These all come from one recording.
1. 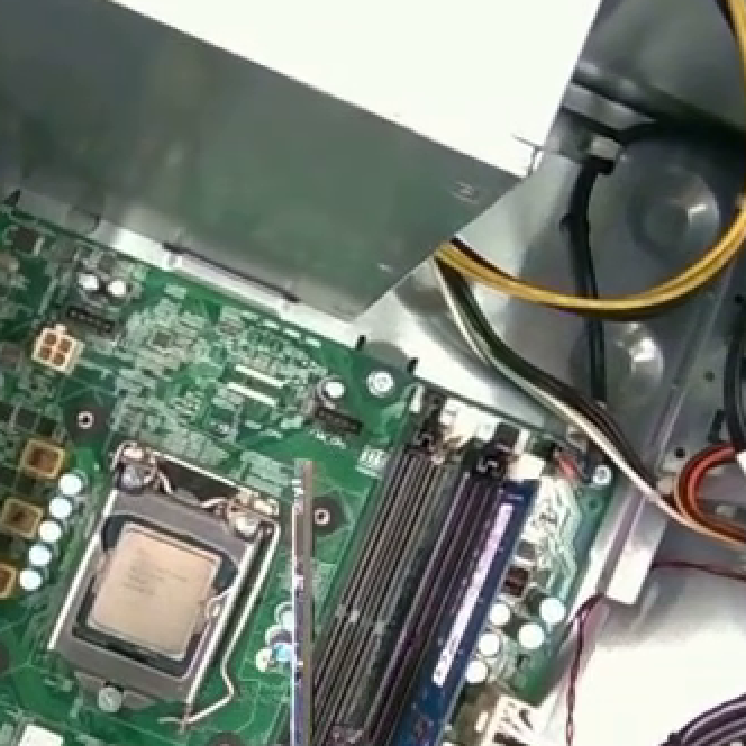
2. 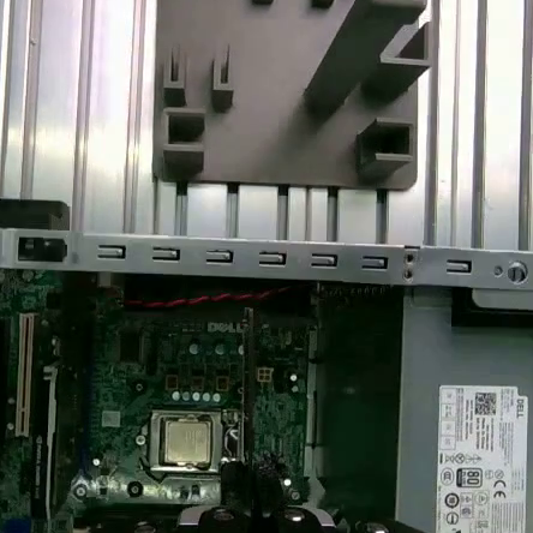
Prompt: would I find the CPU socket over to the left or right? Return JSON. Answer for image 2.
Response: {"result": "left"}

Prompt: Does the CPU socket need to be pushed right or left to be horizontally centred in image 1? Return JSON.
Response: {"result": "right"}

